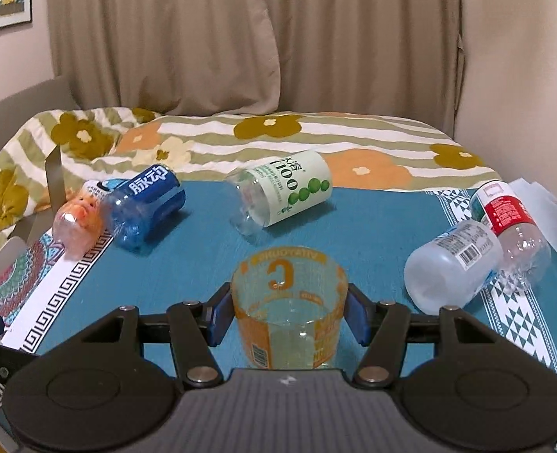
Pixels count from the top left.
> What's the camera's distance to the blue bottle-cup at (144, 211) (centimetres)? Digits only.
27
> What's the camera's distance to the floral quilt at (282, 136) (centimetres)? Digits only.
100
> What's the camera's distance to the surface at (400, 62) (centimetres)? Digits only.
117
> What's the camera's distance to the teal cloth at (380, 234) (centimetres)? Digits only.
30
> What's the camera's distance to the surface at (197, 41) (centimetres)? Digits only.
116
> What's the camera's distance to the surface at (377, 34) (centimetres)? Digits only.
110
